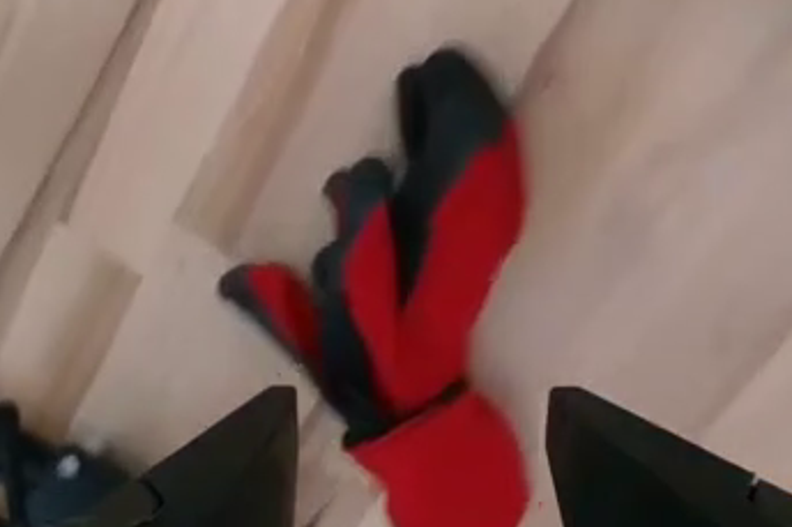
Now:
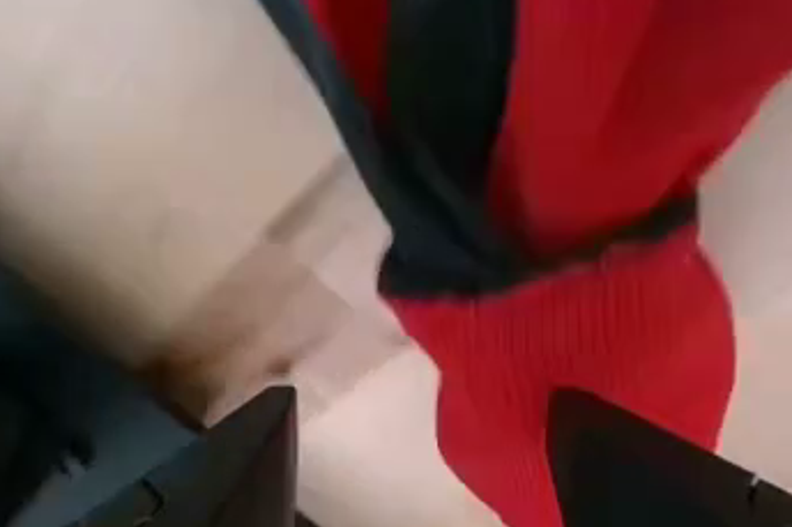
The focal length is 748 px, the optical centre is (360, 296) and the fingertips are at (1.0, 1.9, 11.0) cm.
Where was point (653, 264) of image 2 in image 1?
[455, 408]
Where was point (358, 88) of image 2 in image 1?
[315, 363]
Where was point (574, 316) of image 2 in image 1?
[421, 445]
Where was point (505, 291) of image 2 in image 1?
[392, 432]
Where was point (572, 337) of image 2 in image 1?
[423, 454]
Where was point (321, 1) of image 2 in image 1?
[292, 330]
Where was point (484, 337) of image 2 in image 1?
[388, 462]
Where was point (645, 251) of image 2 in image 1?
[449, 405]
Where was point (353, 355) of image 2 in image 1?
[348, 510]
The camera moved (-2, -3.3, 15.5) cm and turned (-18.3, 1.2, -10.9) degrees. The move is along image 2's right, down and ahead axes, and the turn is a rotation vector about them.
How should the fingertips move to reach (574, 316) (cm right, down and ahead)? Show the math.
Same point in image 1: (421, 445)
Lens distortion: small
With the camera's turn undone = (421, 445) rotated by (18.3, -1.2, 10.9) degrees = (398, 212)
Disparity in x = 398 − 574 = -176 px
Pixels from centre = 398 − 360 = 38 px
Depth = (focal length × move right − pixels from centre × move ahead) ÷ disparity = (748 × (-2) − 38 × 15.5) ÷ (-176) = (-1496 − 589) ÷ (-176) = -2085 ÷ (-176) = 11.8 cm
Right of the camera = (x − centre x) × depth ÷ focal length = (574 − 360) × 11.8 ÷ 748 = 3.4 cm
Down from the camera = (y − centre y) × depth ÷ focal length = (316 − 296) × 11.8 ÷ 748 = 0.3 cm
From the fingertips = (right, down, depth) − fingertips = (3.4, 0.3, 11.8) − (1.0, 1.9, 11.0) = (2.4, -1.6, 0.8) cm
Would the fingertips close on that exact spot? maybe
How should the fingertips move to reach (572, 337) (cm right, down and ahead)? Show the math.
Same point in image 1: (423, 454)
Lens distortion: small
With the camera's turn undone = (423, 454) rotated by (18.3, -1.2, 10.9) degrees = (398, 221)
Disparity in x = 398 − 572 = -174 px
Pixels from centre = 398 − 360 = 38 px
Depth = (focal length × move right − pixels from centre × move ahead) ÷ disparity = (748 × (-2) − 38 × 15.5) ÷ (-174) = (-1496 − 589) ÷ (-174) = -2085 ÷ (-174) = 12.0 cm
Right of the camera = (x − centre x) × depth ÷ focal length = (572 − 360) × 12.0 ÷ 748 = 3.4 cm
Down from the camera = (y − centre y) × depth ÷ focal length = (337 − 296) × 12.0 ÷ 748 = 0.7 cm
From the fingertips = (right, down, depth) − fingertips = (3.4, 0.7, 12.0) − (1.0, 1.9, 11.0) = (2.4, -1.2, 1.0) cm
Would the fingertips close on that exact spot? maybe
